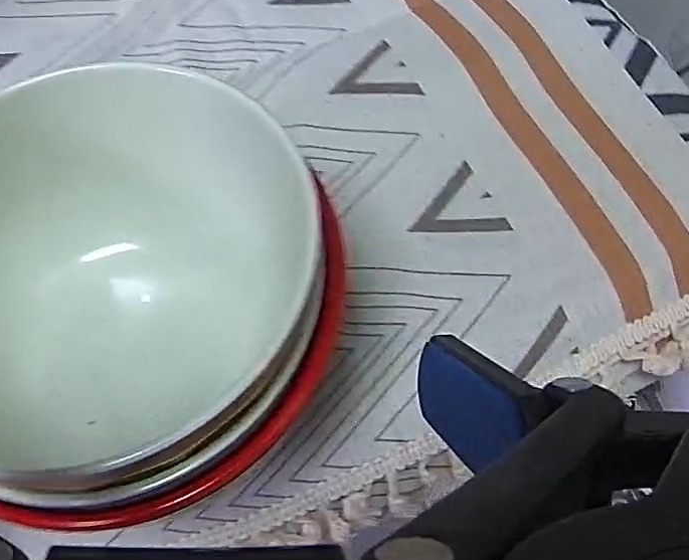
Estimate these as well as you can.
**Question:** When you look at this picture and think about how far things are from the camera, which would you say is nearer, the point at (501, 121) or the point at (289, 215)?
[1] the point at (289, 215)
[2] the point at (501, 121)
**Answer:** [1] the point at (289, 215)

**Question:** checking depth order, the point at (545, 289) or the point at (108, 511) nearer the camera?
[1] the point at (545, 289)
[2] the point at (108, 511)
**Answer:** [2] the point at (108, 511)

**Question:** I want to know how far the point at (521, 216) is from the camera.
[1] 57.9 cm
[2] 32.3 cm
**Answer:** [2] 32.3 cm

**Question:** What depth would a depth sensor at the camera report for the point at (478, 63)?
[1] 168.8 cm
[2] 78.0 cm
[3] 36.0 cm
**Answer:** [3] 36.0 cm

**Question:** Quick one: depth of the point at (541, 238)?
[1] 31.8 cm
[2] 65.9 cm
[3] 15.3 cm
[4] 7.4 cm
**Answer:** [1] 31.8 cm

